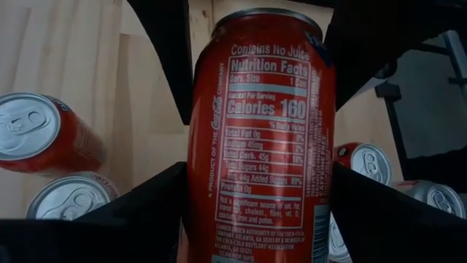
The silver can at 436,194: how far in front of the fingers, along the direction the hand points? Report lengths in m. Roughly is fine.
0.14 metres.
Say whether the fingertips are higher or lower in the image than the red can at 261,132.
Lower.
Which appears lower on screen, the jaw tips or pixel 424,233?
Pixel 424,233.
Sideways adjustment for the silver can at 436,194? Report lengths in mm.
Right: 227 millimetres.
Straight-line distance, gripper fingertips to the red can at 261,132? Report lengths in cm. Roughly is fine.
4 centimetres.
